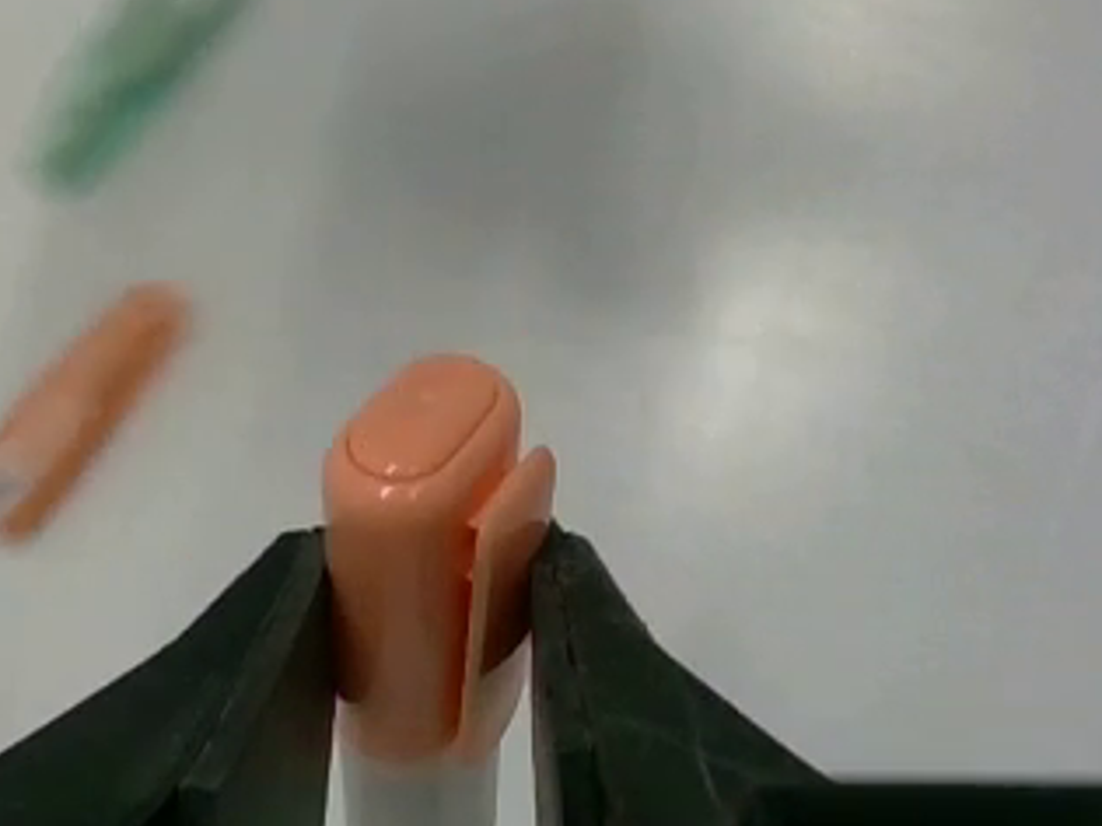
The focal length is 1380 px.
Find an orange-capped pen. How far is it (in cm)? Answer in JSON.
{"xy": [421, 456], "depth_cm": 12.5}
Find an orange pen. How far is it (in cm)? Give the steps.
Pixel: (71, 411)
Edge pixels: (37, 371), (111, 436)
Size in the image = √((111 - 37)² + (436 - 371)²) = 98 px
Physical size ≈ 2.8 cm
Depth = focal length × physical size / size in the image = 1380 × 2.8 / 98 = 39.4 cm
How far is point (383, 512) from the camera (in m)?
0.123
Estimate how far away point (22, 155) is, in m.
0.417
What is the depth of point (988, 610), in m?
0.339
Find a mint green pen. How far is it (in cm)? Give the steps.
Pixel: (141, 61)
Edge pixels: (92, 33), (172, 90)
Size in the image = √((172 - 92)² + (90 - 33)²) = 98 px
Physical size ≈ 3.0 cm
Depth = focal length × physical size / size in the image = 1380 × 3.0 / 98 = 42.2 cm
